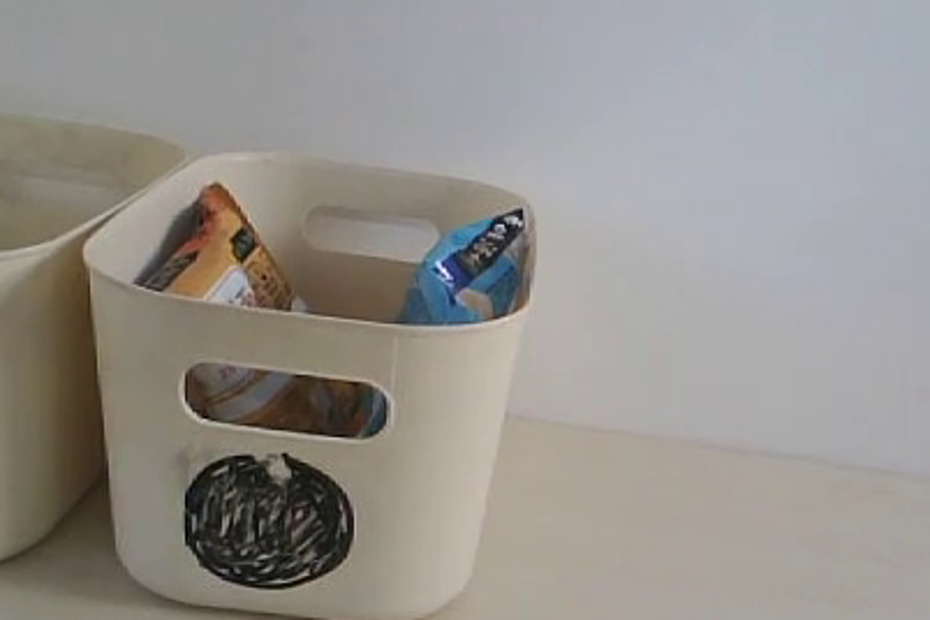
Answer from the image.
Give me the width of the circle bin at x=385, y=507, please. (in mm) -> ~158 mm
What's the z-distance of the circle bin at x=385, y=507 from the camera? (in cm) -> ~45.4 cm
